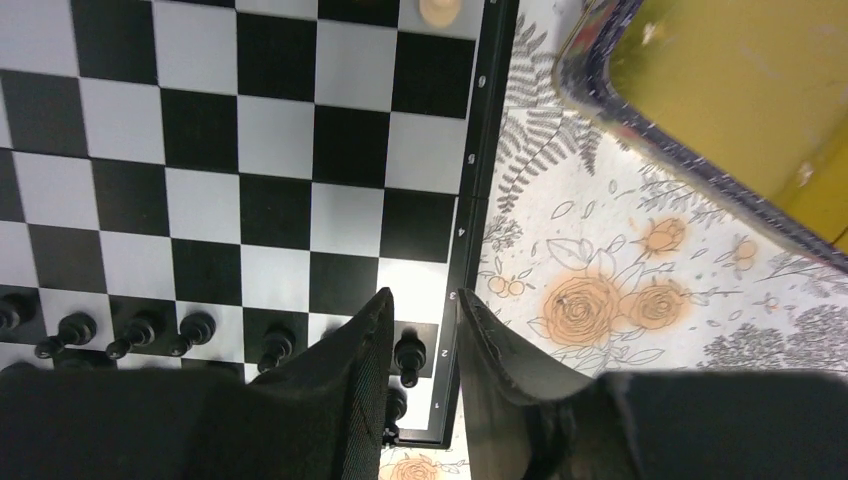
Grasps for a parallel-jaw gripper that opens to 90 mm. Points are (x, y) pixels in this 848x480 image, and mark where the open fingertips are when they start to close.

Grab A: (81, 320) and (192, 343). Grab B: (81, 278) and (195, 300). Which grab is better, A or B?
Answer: A

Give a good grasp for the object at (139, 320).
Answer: [[130, 359], [142, 302]]

